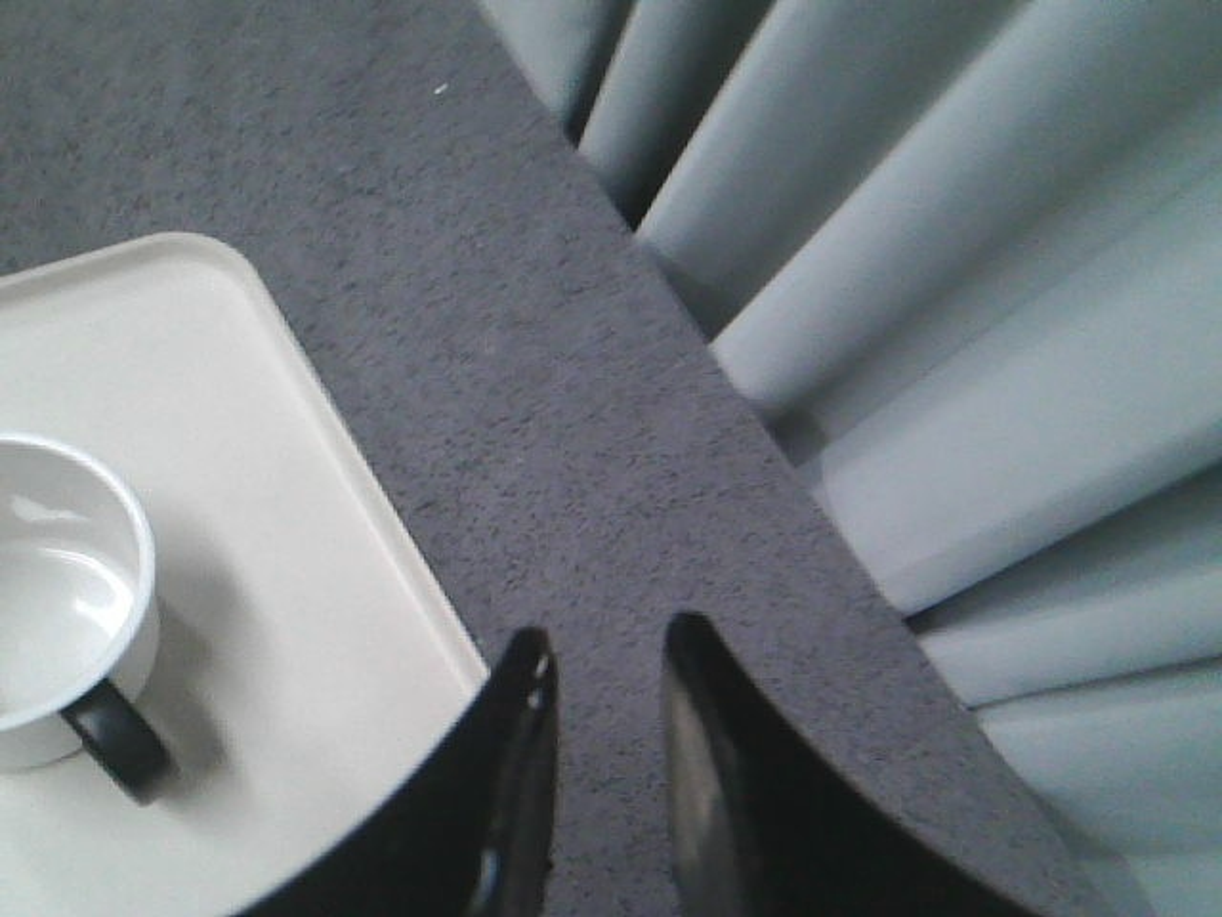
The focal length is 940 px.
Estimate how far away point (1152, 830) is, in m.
0.45
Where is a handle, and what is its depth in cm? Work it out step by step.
Position in the image: (104, 717)
Edges: (82, 696), (159, 785)
Size in pixels = sqrt((159 - 82)^2 + (785 - 696)^2) = 118 px
Physical size ≈ 3.8 cm
Distance = focal length * physical size / size in pixels = 940 * 3.8 / 118 = 30.3 cm
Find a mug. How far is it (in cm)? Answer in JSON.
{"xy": [79, 606], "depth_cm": 35.6}
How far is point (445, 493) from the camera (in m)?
0.43
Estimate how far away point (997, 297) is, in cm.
41.1
